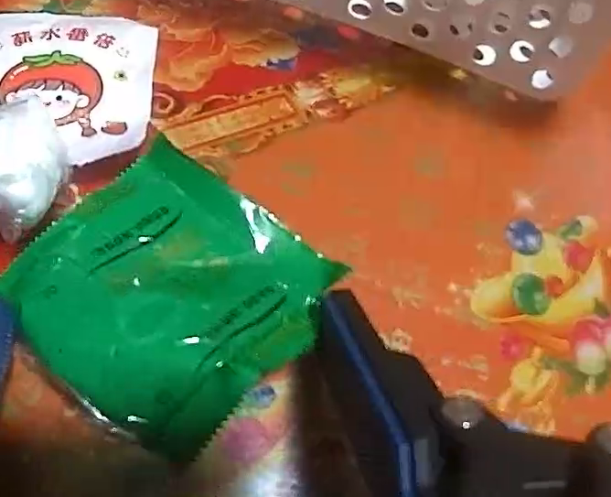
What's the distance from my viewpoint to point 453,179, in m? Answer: Approx. 0.178m
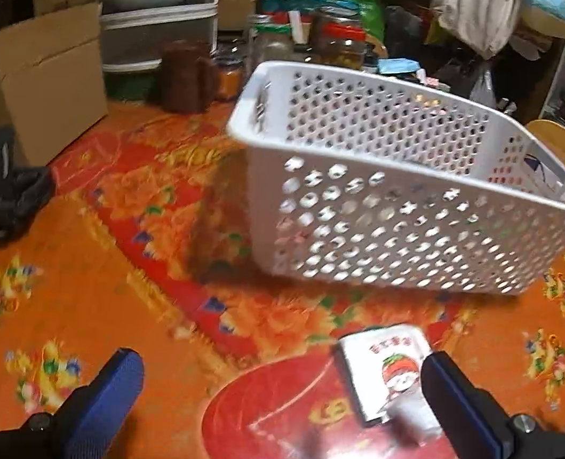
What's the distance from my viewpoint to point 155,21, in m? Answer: Approx. 0.447m
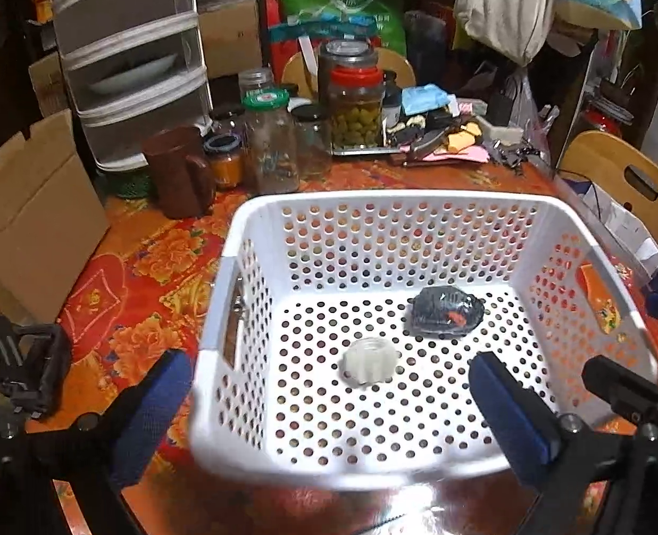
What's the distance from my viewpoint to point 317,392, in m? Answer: Approx. 0.270m
